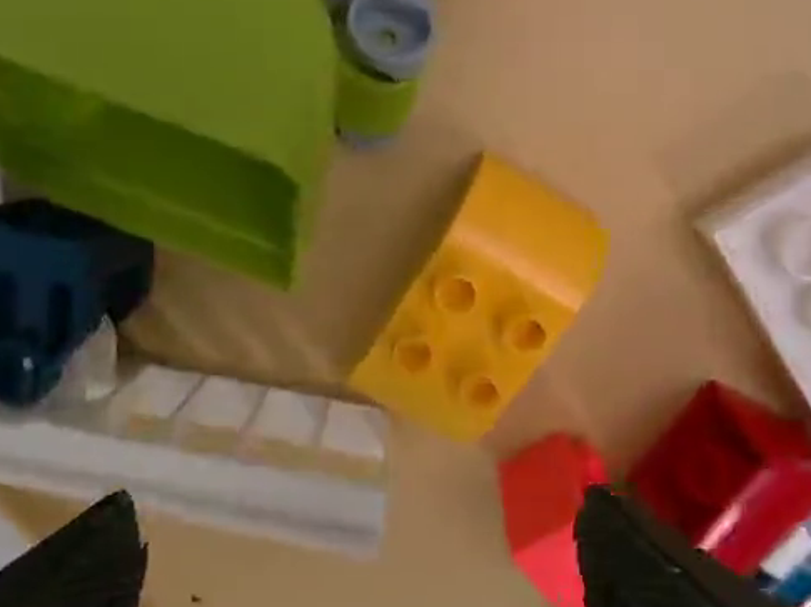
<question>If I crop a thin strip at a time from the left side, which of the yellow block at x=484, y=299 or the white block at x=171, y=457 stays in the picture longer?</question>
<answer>the yellow block</answer>
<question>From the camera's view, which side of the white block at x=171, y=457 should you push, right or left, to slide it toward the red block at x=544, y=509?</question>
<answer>left</answer>
